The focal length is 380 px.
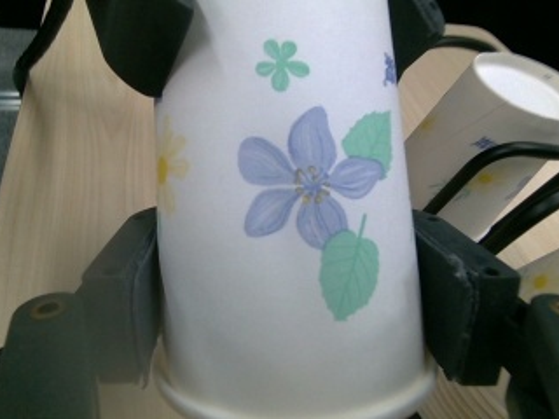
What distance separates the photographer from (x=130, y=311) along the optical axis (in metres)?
0.066

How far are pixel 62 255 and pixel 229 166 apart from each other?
0.199 m

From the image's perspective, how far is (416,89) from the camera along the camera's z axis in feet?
1.421

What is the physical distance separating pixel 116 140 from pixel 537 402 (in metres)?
0.293

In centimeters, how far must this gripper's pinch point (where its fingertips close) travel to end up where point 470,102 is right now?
12.2

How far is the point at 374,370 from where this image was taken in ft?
0.235

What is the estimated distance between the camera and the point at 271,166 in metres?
0.067

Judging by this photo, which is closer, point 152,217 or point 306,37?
point 306,37

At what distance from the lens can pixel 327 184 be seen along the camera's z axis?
69mm

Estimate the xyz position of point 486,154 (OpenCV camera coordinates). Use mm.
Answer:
(86, -23, 166)

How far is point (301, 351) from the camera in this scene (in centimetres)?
6.8

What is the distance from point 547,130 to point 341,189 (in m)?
0.146

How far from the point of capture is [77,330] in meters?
0.056

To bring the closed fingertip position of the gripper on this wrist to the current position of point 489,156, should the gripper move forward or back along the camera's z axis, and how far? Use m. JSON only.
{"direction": "forward", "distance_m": 0.053}

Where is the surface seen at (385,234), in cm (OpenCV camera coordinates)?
(2.0, 0.5, 7.3)

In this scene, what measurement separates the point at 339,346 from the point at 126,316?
1.52 inches

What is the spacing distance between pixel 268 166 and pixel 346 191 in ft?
0.049

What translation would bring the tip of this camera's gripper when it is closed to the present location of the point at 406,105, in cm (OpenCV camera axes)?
(13.2, -11.5, 29.6)

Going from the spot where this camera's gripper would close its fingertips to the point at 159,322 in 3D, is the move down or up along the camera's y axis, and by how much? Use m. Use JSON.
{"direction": "down", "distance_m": 0.018}

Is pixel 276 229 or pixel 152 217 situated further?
pixel 152 217

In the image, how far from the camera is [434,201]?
0.192 meters

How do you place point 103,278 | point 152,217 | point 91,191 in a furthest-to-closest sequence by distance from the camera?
1. point 91,191
2. point 152,217
3. point 103,278

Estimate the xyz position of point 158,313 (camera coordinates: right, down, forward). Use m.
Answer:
(-0.026, 0.022, 0.080)

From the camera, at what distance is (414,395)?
0.246ft

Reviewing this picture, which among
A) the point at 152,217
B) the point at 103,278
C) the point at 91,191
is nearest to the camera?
the point at 103,278
